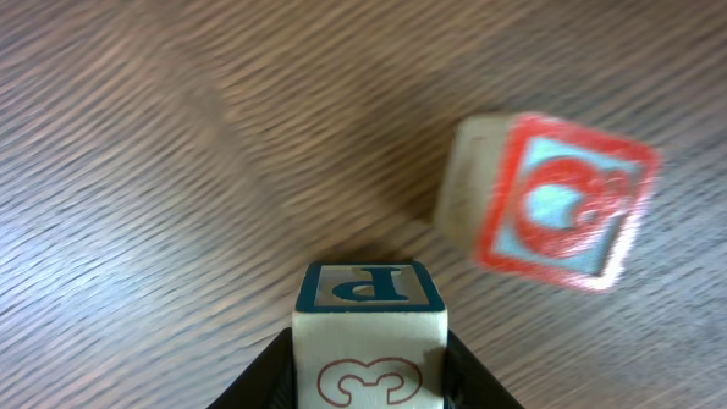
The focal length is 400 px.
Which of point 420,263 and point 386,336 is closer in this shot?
point 386,336

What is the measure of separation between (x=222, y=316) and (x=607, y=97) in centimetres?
11.4

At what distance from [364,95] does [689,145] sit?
0.285ft

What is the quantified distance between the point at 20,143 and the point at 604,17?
14.2 cm

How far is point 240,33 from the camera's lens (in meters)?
0.091

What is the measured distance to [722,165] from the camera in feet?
0.341

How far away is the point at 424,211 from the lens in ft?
0.333

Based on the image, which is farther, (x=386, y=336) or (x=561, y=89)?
(x=561, y=89)

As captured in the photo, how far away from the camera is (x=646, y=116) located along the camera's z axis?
0.328ft

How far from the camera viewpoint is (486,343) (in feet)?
0.362

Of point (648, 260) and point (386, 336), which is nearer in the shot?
point (386, 336)

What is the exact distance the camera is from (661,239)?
0.107m

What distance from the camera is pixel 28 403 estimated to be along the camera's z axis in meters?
0.106

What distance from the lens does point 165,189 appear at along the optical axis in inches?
3.82

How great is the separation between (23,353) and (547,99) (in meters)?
0.149

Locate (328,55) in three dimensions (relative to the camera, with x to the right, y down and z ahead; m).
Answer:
(-0.008, -0.035, 0.093)

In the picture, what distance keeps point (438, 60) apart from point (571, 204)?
4.6 centimetres

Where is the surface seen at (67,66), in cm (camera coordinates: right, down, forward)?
(-6.7, -3.1, 9.0)

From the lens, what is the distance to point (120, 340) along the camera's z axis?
104 mm

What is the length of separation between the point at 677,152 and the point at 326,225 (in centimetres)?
9.4

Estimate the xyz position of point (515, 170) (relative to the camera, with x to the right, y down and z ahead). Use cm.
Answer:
(2.7, -0.6, 7.0)
